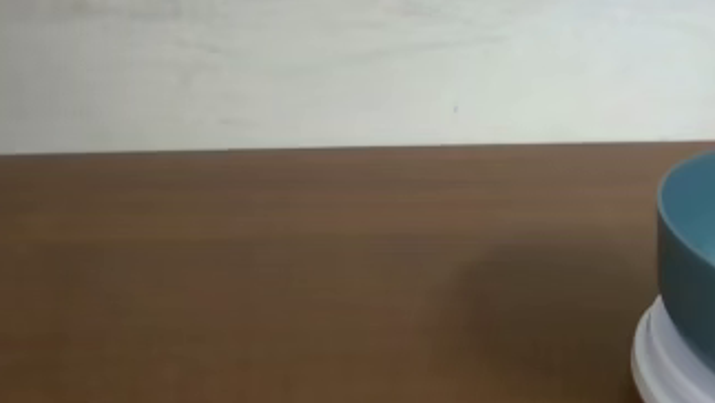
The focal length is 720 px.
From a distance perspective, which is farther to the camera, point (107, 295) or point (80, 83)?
point (80, 83)

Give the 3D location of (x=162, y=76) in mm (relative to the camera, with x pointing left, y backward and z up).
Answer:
(159, -597, 102)

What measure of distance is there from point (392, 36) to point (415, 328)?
28.0 centimetres

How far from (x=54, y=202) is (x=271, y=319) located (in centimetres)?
22.6

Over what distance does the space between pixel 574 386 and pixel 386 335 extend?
0.104m

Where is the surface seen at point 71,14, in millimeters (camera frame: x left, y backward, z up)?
(222, -571, 145)

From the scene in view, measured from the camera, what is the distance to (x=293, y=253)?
47.4 centimetres

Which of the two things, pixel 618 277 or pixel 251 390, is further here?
pixel 618 277

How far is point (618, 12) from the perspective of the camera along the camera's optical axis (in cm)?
59.2

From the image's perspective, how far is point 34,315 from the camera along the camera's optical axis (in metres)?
0.414

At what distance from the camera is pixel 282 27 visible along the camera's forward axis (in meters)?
0.585

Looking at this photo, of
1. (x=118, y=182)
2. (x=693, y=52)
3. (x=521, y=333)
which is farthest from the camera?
(x=693, y=52)

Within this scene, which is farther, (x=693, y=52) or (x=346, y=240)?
(x=693, y=52)

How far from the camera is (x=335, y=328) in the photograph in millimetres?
403

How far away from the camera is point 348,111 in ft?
2.034

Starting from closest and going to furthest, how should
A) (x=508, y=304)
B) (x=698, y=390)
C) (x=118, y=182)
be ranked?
(x=698, y=390) → (x=508, y=304) → (x=118, y=182)

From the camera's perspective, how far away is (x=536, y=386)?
36.1 centimetres

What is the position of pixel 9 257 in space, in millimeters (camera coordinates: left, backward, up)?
(227, -470, -37)

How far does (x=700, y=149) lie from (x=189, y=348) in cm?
48.1

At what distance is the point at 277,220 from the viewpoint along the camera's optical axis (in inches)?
20.22

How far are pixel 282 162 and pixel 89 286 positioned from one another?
0.210 meters

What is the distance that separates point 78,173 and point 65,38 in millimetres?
107

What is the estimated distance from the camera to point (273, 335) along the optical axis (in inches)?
15.70
